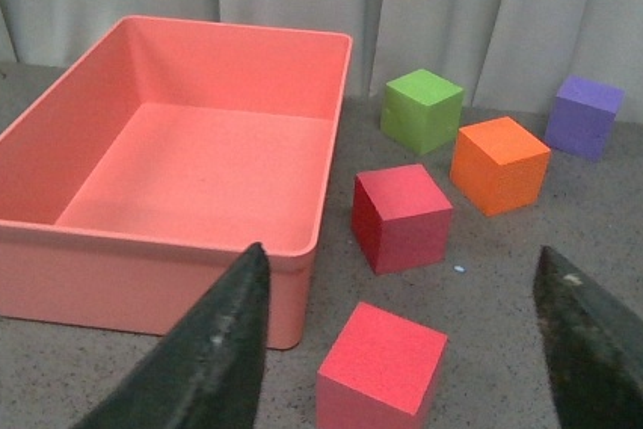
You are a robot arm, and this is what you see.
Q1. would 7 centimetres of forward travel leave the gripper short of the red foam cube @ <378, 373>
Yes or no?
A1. yes

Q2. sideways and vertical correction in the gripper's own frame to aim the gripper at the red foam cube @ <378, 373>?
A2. 1.2 centimetres right and 20.8 centimetres down

